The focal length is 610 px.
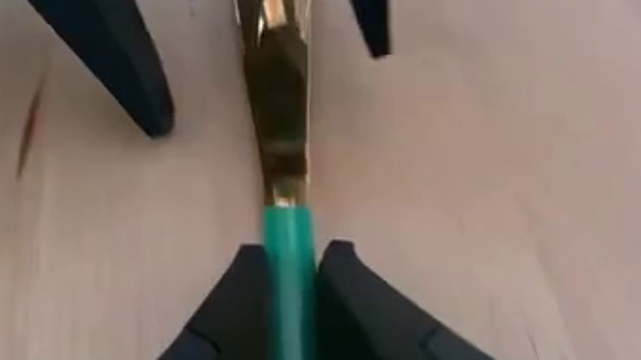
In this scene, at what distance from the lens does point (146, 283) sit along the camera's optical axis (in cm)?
10.7

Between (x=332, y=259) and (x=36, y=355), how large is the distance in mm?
53

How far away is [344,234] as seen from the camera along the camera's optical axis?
0.117m

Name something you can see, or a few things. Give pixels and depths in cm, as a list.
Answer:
- knife (274,68): 12.7 cm

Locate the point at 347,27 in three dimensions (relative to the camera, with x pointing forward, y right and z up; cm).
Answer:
(14.2, 0.6, 3.5)

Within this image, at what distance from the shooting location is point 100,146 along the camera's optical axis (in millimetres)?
120

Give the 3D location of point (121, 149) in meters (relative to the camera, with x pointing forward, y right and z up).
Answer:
(0.120, -0.040, 0.006)

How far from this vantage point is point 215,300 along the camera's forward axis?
0.270 feet

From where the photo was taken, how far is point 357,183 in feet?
0.401

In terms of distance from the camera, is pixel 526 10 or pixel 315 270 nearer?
pixel 315 270

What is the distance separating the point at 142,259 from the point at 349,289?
1.65 inches

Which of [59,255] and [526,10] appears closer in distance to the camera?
[59,255]

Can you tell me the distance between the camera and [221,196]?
0.385 ft

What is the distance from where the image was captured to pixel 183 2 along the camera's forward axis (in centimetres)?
14.1

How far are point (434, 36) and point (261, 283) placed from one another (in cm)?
7.8

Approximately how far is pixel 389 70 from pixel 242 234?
0.050 m

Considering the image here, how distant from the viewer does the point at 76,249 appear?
4.28 inches
